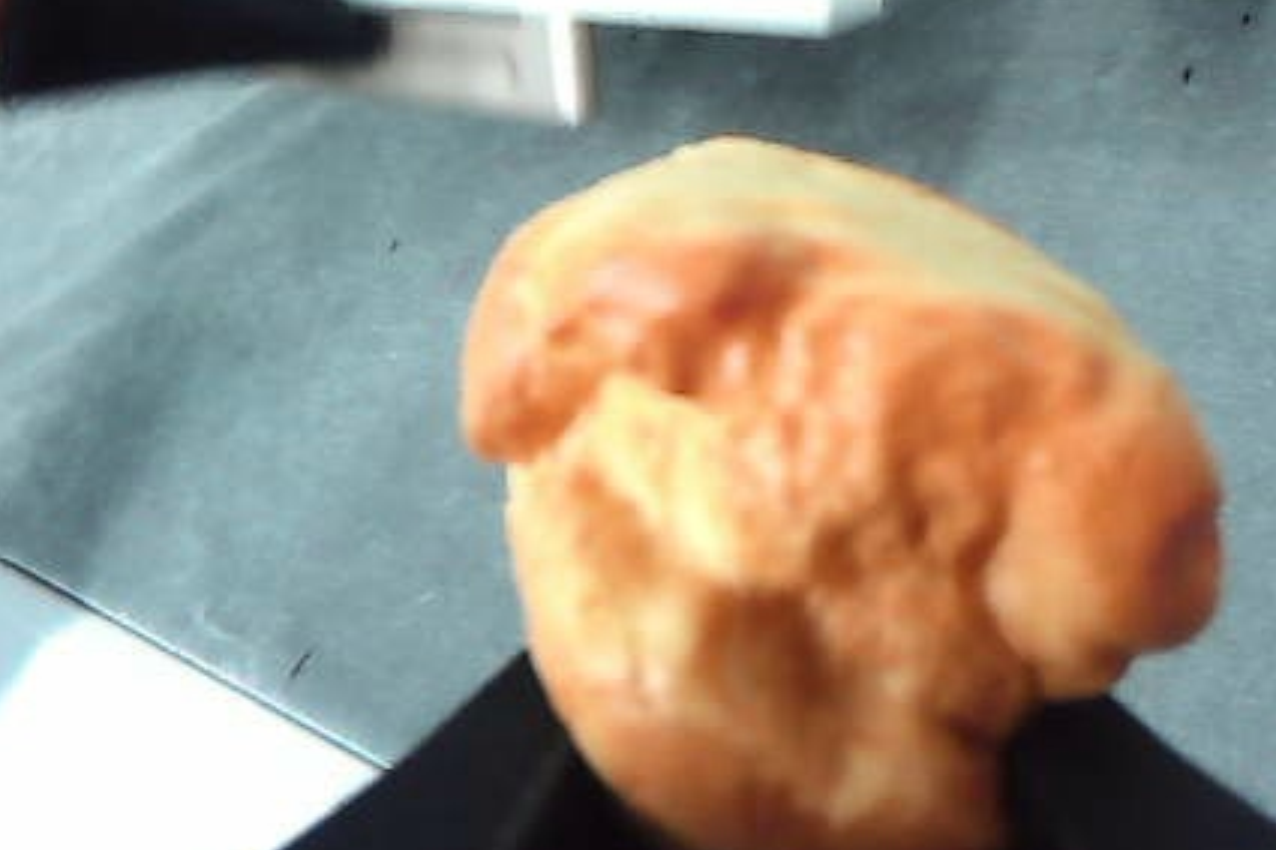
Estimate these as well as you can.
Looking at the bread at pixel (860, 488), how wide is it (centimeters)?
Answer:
4.4
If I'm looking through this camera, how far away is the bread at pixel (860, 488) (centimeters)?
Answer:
7.8
